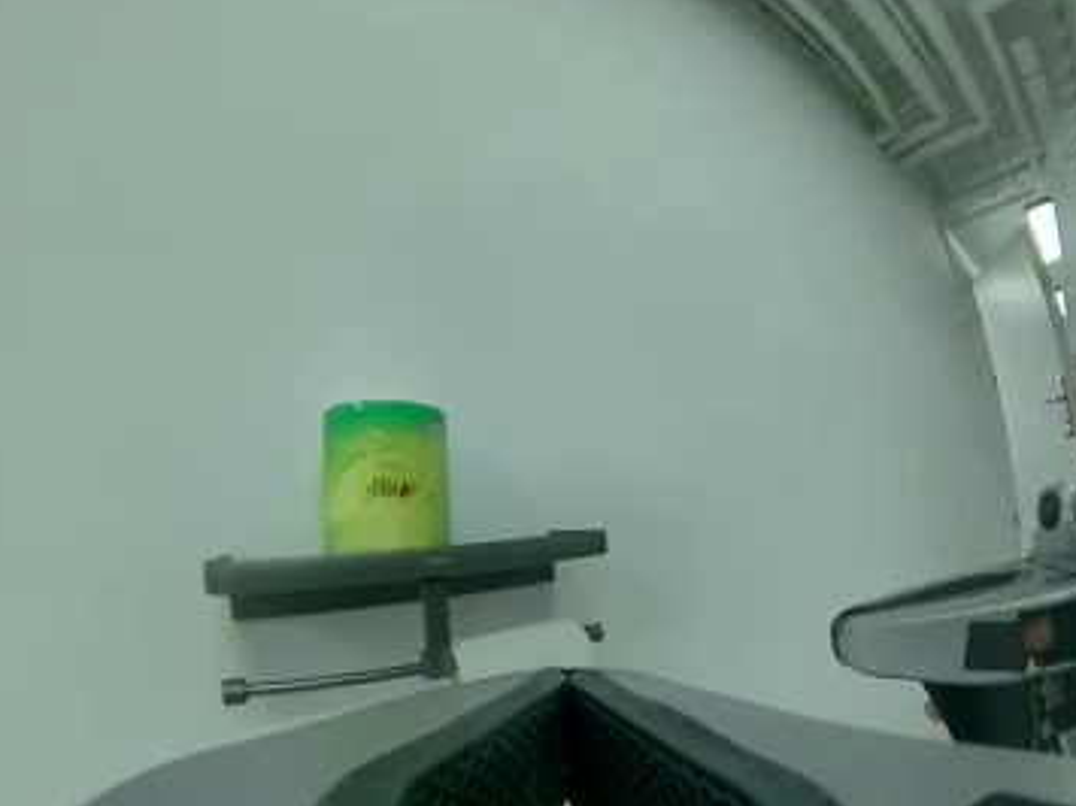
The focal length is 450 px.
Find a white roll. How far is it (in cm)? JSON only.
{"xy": [550, 643], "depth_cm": 32.6}
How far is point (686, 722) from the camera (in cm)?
7.7
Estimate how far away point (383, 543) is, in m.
0.280
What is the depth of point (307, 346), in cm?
35.4
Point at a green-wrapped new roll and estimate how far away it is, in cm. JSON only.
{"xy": [383, 446], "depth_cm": 29.0}
